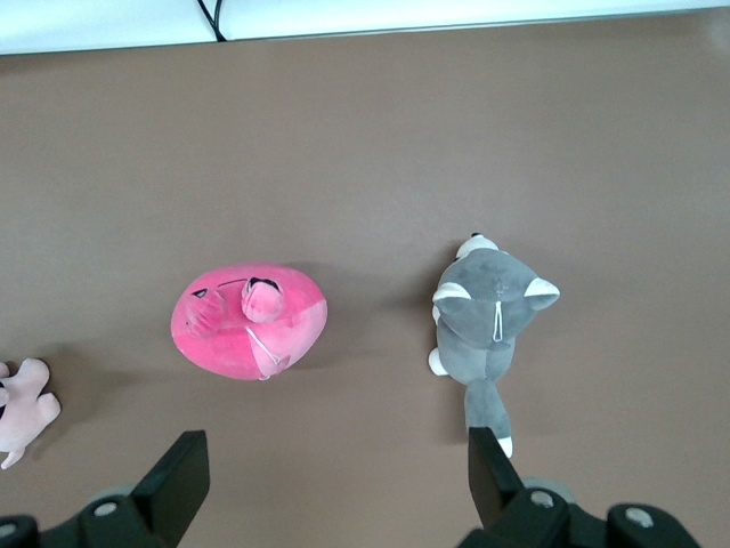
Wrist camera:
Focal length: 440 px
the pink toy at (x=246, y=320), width 182 millimeters
